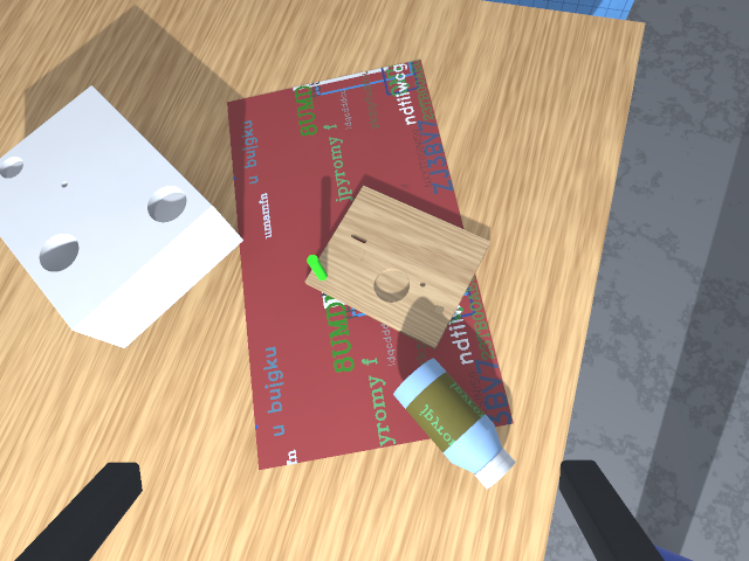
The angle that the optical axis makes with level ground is 70 deg.
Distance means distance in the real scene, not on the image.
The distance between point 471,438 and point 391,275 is 0.162 m.
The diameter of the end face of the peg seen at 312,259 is 0.009 m.
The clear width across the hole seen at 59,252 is 0.035 m.
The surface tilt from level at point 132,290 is 90 deg.
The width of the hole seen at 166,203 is 0.035 m.
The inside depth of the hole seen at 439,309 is 0.003 m.
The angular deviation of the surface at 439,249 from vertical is 90 deg.
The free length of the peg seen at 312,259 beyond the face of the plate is 0.041 m.
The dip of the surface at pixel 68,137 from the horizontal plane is 0 deg.
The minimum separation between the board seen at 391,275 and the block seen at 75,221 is 0.080 m.
